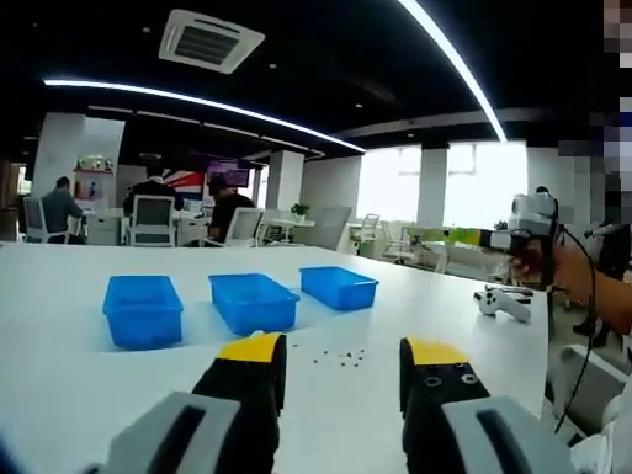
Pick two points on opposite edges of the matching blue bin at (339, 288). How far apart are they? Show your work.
Physical size ≈ 18.3 cm
Edges: (300, 274), (372, 301)
Size in pixels = sqrt((372 - 300)^2 + (301 - 274)^2) = 77 px
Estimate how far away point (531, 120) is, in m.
2.726
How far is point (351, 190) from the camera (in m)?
5.124
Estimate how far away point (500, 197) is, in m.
3.759
